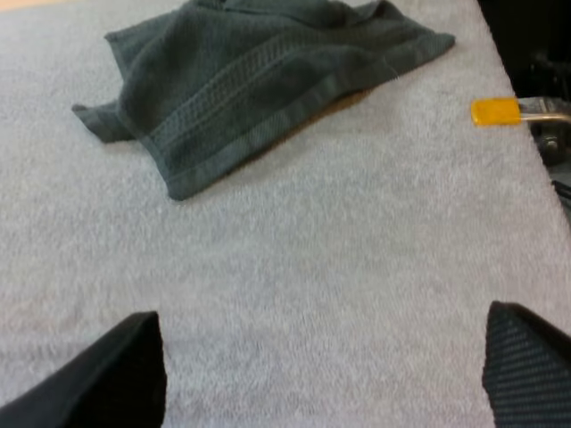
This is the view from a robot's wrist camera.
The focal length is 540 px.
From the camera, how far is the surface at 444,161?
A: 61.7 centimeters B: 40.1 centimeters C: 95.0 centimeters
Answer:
B
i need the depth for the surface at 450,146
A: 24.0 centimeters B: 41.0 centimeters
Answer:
B
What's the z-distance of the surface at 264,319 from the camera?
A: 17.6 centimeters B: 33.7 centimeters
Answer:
B
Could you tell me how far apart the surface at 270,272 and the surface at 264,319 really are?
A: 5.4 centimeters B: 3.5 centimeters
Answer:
B
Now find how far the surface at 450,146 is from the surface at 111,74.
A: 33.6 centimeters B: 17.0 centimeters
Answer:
A
